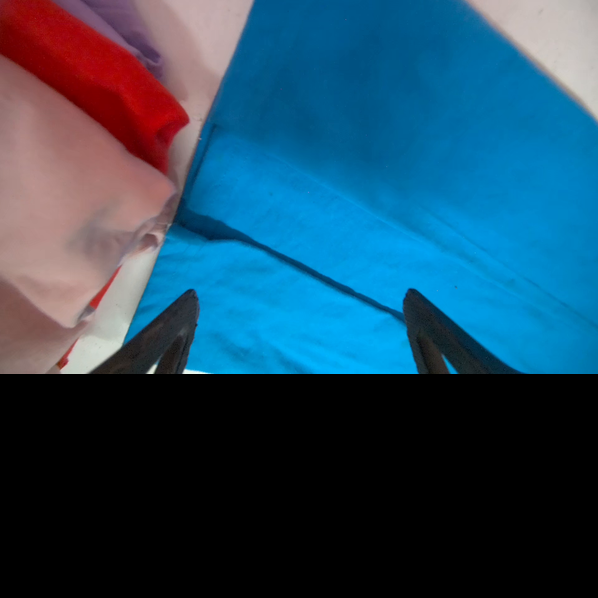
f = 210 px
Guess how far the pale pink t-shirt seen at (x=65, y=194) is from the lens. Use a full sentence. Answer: Looking through the camera, the pale pink t-shirt seen at (x=65, y=194) is about 66 mm away.
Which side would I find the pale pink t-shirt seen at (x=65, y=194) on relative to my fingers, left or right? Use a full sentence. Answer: Relative to my fingers, the pale pink t-shirt seen at (x=65, y=194) is on my left.
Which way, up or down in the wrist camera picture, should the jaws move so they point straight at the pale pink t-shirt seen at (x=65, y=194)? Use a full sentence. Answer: In the wrist camera frame, the gripper points at the pale pink t-shirt seen at (x=65, y=194) by going up.
